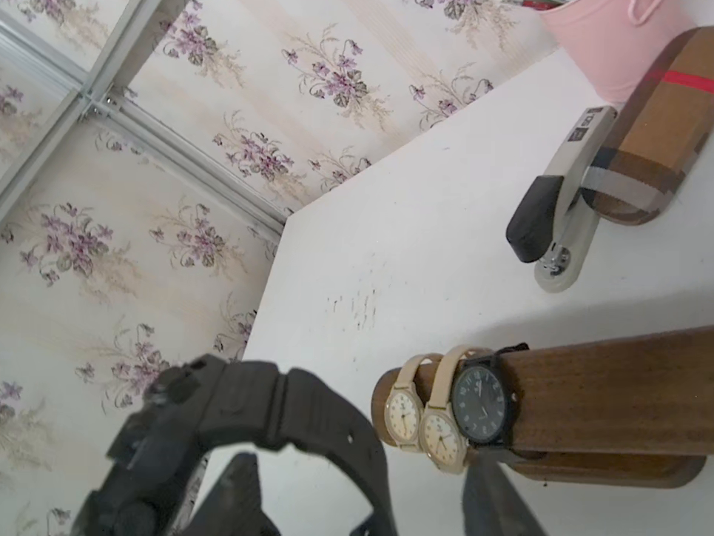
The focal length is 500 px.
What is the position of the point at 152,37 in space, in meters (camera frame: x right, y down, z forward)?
(-0.301, -0.317, 0.692)

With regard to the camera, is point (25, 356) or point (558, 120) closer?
point (558, 120)

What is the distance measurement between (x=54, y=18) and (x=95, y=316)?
0.410 meters

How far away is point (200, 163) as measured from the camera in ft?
2.835

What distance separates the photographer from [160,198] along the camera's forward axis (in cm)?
82.9

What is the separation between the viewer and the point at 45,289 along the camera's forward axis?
2.260 ft

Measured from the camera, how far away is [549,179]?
0.393 metres

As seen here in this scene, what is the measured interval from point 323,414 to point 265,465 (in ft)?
1.750

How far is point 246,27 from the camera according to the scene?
650 mm

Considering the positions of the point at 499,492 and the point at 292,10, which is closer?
the point at 499,492

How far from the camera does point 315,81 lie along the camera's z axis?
697 millimetres

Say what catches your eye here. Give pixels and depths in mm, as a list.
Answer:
- stand (660, 394): 241 mm

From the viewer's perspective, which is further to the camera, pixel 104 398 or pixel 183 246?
pixel 183 246

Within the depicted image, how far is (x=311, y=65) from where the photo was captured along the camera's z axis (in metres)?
0.678

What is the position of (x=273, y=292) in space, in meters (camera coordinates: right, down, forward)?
(-0.134, 0.032, 0.815)

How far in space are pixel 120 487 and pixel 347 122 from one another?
2.260ft

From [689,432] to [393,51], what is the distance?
53.3 cm

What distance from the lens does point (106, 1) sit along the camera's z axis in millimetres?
651
